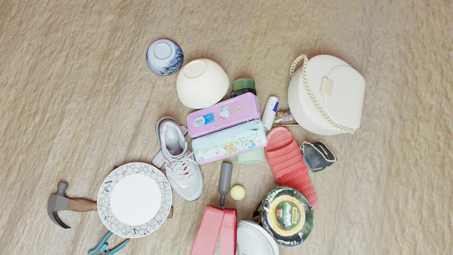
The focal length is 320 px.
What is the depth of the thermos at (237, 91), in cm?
89.1
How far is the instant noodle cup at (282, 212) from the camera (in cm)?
81.5
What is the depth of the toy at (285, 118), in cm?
91.6
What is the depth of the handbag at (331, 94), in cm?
89.7
